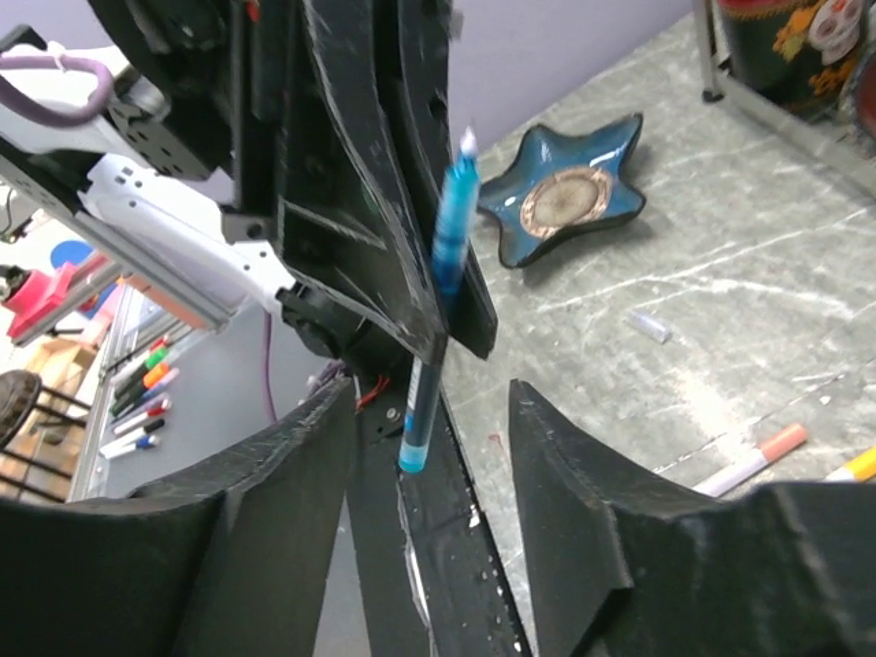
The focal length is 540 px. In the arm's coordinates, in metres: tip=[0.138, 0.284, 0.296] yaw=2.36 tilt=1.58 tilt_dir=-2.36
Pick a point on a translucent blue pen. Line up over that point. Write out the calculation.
Translucent blue pen: at (460, 190)
Going straight down, the gripper lands at: (664, 613)
Error right in the image ≈ 0.028 m, after correcting for the viewing angle (in raw pixels, the point is left of the landing spot)
Error up in the image ≈ 0.034 m
Image right, in the arm's axes = (cos(yaw), sin(yaw)) = (cos(2.36), sin(2.36)) = (-0.710, 0.704)
Image up, in the arm's axes = (-sin(yaw), cos(yaw)) = (-0.704, -0.710)
Move = error right * image right + error up * image up = 0.028 * (-0.710, 0.704) + 0.034 * (-0.704, -0.710) = (-0.044, -0.004) m
New position = tip + move = (0.138, 0.284) + (-0.044, -0.004) = (0.094, 0.280) m
Length of the move = sqrt((-0.044)^2 + (-0.004)^2) = 0.044 m
Lined up before moving (within 0.02 m)? 0.044 >= 0.02, so no
